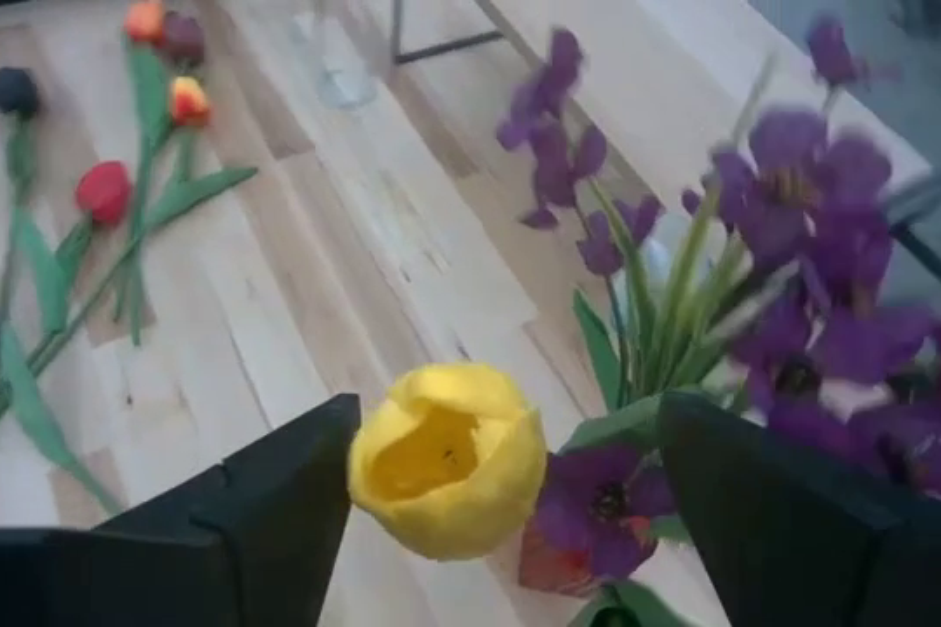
How far ahead of your fingertips is the leaf at (49, 281), counting only the way the gripper faces?
around 28.7cm
how far left-right is the leaf at (49, 281) relative to the hand
left: 30.2cm
